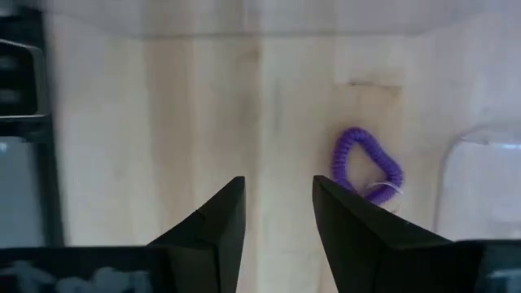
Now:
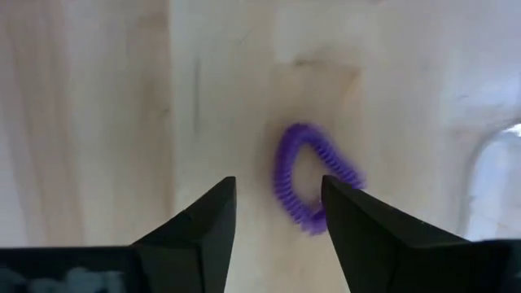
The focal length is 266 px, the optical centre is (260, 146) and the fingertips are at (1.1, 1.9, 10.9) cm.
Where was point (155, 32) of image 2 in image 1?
[250, 65]
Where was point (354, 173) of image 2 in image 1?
[395, 166]
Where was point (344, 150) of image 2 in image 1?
[387, 148]
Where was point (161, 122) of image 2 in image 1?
[251, 126]
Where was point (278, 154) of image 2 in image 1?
[334, 150]
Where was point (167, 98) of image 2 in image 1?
[256, 109]
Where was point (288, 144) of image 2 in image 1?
[343, 143]
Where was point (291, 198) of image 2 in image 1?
[344, 185]
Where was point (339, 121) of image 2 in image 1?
[383, 126]
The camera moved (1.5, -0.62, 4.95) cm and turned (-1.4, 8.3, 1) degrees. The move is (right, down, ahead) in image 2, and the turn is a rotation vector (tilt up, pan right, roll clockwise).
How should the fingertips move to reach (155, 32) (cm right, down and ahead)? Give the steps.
Match in image 1: (250, 65)
Lens distortion: small
Corrected for the turn = (250, 65) rotated by (1.4, -8.3, -1) degrees = (209, 57)
Shift in x = 209 - 155 = 54 px
Pixels from centre = 209 - 260 = -51 px
Depth = (focal length * move right - pixels from centre * move ahead) / shift = (266 * 1.5 - (-51) * 4.95) / 54 = (399 - (-252.45)) / 54 = 651.45 / 54 = 12.1 cm
Right of the camera = (x - centre x) * depth / focal length = (155 - 260) * 12.1 / 266 = -4.8 cm
Down from the camera = (y - centre y) * depth / focal length = (32 - 146) * 12.1 / 266 = -5.2 cm
From the fingertips = (right, down, depth) - fingertips = (-4.8, -5.2, 12.1) - (1.1, 1.9, 10.9) = (-5.9, -7.1, 1.2) cm
Would closing now pinch that exact spot? no
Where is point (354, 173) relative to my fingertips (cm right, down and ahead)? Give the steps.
Match in image 1: (395, 166)
Lens distortion: small, but the shift is too small to rely on once the turn is undone
Depth by eye: about 13.6 cm
Right of the camera = (x - centre x) * depth / focal length = (354 - 260) * 13.6 / 266 = 4.8 cm
Down from the camera = (y - centre y) * depth / focal length = (173 - 146) * 13.6 / 266 = 1.4 cm
From the fingertips = (right, down, depth) - fingertips = (4.8, 1.4, 13.6) - (1.1, 1.9, 10.9) = (3.7, -0.5, 2.7) cm
Would closing now pinch that exact spot? no
